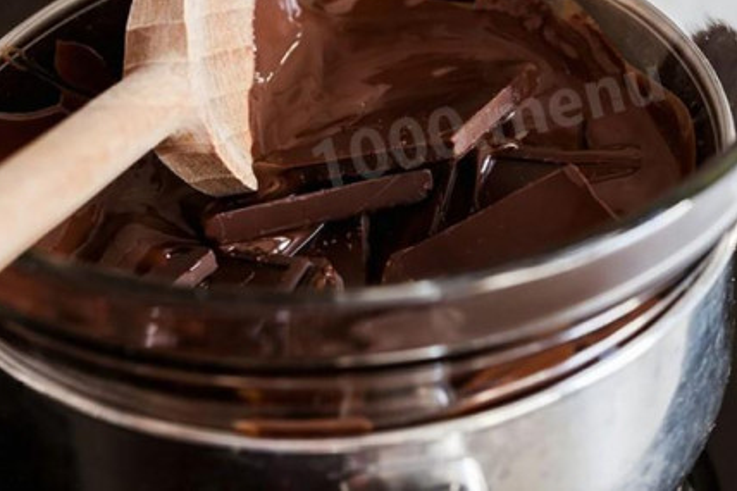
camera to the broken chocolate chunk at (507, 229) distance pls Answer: I'd estimate 46.3 centimeters.
